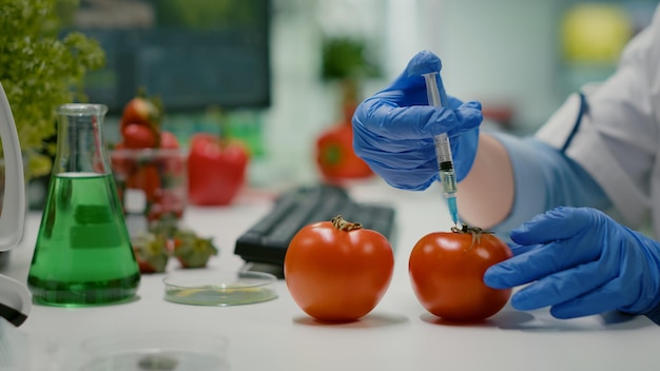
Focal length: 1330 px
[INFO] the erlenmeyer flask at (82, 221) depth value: 0.980 meters
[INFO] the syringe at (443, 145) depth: 0.970 meters
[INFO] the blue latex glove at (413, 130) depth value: 0.947 meters
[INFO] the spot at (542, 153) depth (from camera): 1.305 meters
